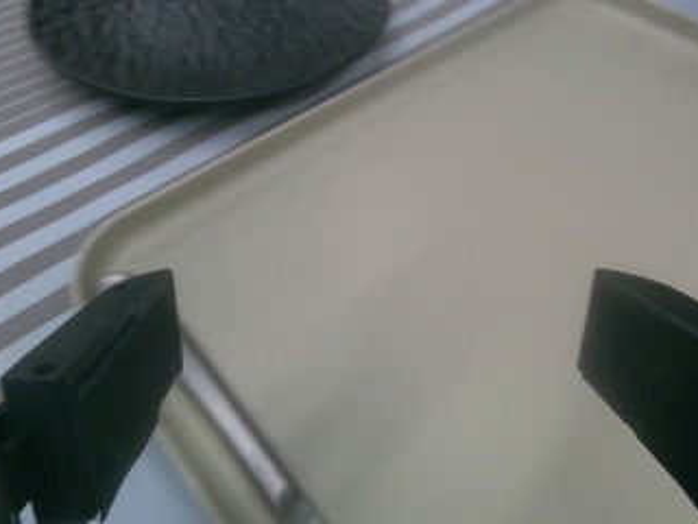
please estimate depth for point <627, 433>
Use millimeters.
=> roughly 168 millimeters
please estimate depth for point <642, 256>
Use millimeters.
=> roughly 210 millimeters
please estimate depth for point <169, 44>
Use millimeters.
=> roughly 263 millimeters
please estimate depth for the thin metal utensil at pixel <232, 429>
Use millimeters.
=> roughly 158 millimeters
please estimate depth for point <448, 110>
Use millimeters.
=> roughly 254 millimeters
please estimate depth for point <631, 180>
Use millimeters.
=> roughly 236 millimeters
